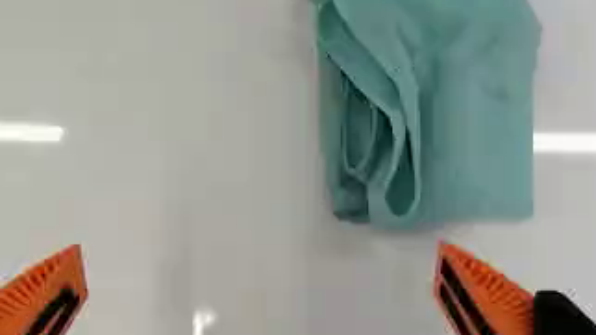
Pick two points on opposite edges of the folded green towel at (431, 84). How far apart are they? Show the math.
Actual size ≈ 16.7 cm
Endpoints: (317, 93), (533, 77)
Apparent size = √((533 − 317)² + (93 − 77)²) = 217 px
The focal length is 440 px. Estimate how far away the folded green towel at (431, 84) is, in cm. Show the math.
Depth = focal length × actual size ÷ apparent size = 440 × 16.7 ÷ 217 = 33.9 cm
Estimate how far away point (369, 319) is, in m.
0.304
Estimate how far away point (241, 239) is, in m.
0.324
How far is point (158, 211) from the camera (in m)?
0.331
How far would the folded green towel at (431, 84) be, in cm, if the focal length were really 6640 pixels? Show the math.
Depth = focal length × actual size ÷ apparent size = 6640 × 16.7 ÷ 217 = 511.0 cm
